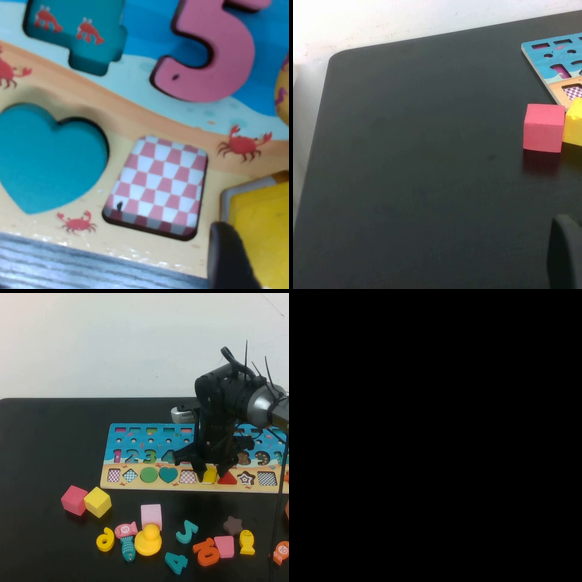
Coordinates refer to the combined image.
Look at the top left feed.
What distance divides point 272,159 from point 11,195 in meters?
0.07

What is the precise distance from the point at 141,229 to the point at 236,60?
52 mm

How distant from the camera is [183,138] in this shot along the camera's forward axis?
0.09 metres

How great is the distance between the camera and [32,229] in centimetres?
10.1

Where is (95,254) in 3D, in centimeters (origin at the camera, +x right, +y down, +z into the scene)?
(-1.5, 3.4, 11.1)

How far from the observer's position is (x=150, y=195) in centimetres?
10.2

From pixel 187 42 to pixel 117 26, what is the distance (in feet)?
0.06

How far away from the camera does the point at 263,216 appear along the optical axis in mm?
94

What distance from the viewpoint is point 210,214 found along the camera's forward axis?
101 mm

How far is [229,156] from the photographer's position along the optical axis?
96mm

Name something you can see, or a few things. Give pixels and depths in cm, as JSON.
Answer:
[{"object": "teal heart", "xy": [43, 156], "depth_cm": 8.9}, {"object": "checkered square hollow", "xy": [157, 187], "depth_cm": 10.2}]

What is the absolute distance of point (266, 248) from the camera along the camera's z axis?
95mm

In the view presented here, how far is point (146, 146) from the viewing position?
98 millimetres

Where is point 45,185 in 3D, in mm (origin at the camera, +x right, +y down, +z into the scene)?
(-25, 10, 91)

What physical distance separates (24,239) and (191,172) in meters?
0.05
